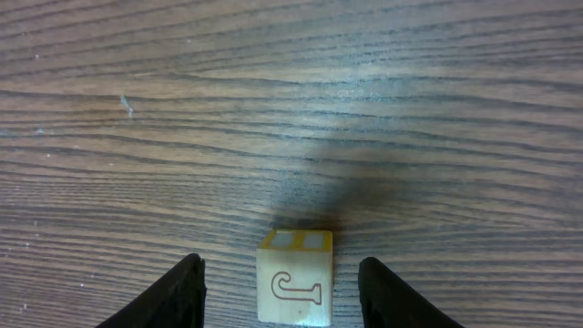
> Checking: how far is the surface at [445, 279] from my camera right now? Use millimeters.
134 millimeters.
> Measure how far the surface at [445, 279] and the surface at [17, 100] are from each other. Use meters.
0.249 meters.
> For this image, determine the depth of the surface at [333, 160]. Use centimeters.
14.1 centimeters.
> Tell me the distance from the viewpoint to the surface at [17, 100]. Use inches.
6.7 inches.
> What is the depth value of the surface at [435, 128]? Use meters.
0.132 meters.
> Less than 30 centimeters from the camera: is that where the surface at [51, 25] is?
Yep.
